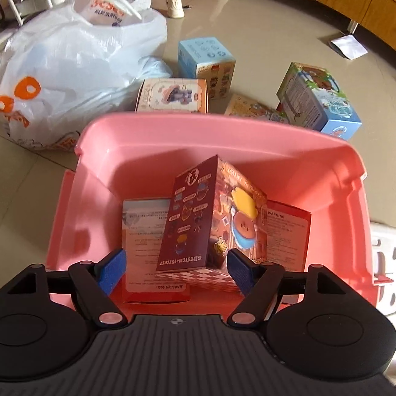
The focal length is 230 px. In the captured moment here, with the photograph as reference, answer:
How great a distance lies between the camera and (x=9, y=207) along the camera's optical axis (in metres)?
0.29

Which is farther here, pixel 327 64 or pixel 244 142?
pixel 327 64

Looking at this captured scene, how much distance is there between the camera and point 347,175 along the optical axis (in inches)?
7.85

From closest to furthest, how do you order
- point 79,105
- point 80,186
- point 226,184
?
point 80,186
point 226,184
point 79,105

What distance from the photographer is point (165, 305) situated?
0.697 feet

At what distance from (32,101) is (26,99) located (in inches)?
0.41

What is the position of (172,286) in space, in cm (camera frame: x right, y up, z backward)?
(-2.4, -8.7, -21.0)

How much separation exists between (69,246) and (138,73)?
0.28m

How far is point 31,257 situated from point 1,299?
0.970 ft

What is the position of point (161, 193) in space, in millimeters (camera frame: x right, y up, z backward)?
(-42, 5, -259)

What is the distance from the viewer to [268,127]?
18.6 centimetres

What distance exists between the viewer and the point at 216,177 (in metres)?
0.19

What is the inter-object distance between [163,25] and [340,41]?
693mm

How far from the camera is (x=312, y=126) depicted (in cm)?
25.0

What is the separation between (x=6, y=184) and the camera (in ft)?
1.00

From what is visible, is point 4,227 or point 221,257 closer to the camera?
point 221,257

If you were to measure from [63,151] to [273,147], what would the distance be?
326mm

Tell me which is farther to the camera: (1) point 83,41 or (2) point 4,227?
(2) point 4,227

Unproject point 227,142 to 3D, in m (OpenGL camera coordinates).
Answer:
(0.027, 0.052, -0.207)

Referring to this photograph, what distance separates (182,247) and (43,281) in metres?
0.12

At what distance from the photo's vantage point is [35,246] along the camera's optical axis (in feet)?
0.91

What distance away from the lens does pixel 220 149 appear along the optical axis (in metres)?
0.22

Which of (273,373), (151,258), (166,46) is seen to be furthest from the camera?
(166,46)
